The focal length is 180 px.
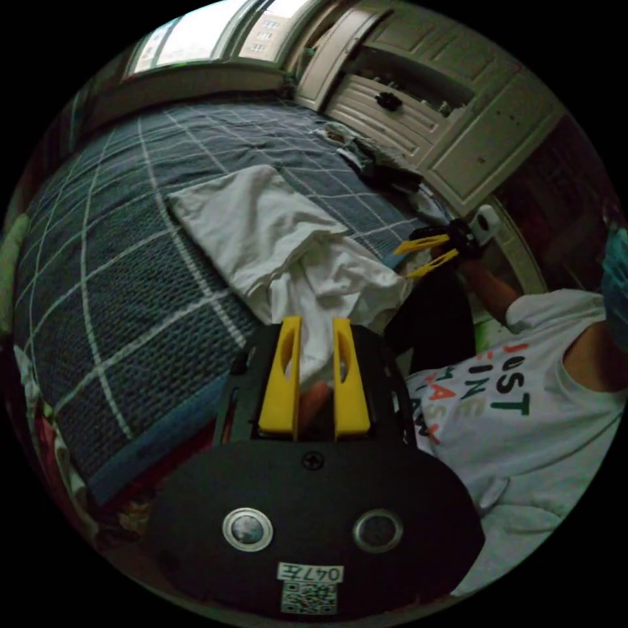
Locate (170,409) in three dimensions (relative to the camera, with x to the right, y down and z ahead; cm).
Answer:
(-16.3, 10.1, 15.1)

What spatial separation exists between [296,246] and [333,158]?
0.710 meters

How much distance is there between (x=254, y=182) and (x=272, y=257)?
20.4 centimetres

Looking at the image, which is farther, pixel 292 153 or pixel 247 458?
pixel 292 153

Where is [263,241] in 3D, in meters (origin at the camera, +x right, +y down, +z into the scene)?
(-0.086, -0.126, 0.280)

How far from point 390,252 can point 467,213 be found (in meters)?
1.104

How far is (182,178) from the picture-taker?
0.288m

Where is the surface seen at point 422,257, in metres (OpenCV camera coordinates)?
(0.375, -0.217, 0.568)

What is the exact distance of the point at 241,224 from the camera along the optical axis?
27.1 cm

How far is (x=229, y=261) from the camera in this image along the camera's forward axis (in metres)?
0.246

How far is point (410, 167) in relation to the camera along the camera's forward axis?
0.626 metres

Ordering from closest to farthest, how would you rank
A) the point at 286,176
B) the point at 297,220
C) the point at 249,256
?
the point at 249,256
the point at 297,220
the point at 286,176

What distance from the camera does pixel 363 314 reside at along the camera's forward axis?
1.091 feet

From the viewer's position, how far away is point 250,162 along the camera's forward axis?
40.9cm

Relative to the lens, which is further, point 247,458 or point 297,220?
point 297,220

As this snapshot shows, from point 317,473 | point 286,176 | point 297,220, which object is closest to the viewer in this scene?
point 317,473

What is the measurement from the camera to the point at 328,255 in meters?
0.323

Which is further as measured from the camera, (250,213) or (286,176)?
(286,176)

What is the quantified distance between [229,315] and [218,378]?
83mm

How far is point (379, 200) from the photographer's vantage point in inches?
23.93

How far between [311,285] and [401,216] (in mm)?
610

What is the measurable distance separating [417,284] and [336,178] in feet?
1.559

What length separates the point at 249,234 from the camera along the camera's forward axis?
27.3 cm
